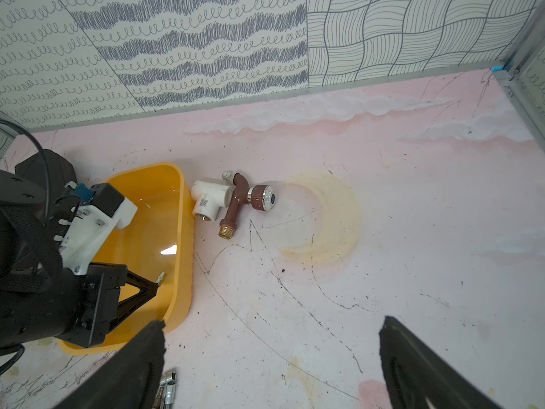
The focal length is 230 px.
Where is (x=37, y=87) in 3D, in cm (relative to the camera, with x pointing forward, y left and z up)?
(51.5, 54.4, 25.2)

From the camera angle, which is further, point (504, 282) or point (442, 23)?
point (442, 23)

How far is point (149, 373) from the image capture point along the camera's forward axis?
3.32 inches

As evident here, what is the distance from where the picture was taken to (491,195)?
330mm

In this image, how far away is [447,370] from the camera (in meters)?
0.07

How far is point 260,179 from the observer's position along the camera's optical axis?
0.41 m

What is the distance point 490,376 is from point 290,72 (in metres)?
0.53

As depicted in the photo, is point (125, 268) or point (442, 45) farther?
point (442, 45)

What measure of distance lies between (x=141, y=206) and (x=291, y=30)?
1.330 ft

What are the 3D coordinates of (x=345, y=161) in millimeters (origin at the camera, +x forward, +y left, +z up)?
(394, -125, 70)

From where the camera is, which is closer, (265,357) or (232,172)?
(265,357)

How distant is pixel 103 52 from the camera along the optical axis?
449 millimetres

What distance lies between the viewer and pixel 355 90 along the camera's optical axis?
463 millimetres

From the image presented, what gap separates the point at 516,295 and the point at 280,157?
1.175ft

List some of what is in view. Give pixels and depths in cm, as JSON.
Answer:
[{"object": "brown tap", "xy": [240, 199], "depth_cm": 36.8}, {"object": "white pipe tee", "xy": [210, 202], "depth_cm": 36.3}, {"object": "box", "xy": [178, 248], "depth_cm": 30.0}]

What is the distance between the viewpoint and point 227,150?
0.45 m

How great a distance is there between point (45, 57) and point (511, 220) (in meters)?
0.86

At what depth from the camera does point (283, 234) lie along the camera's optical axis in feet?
1.16
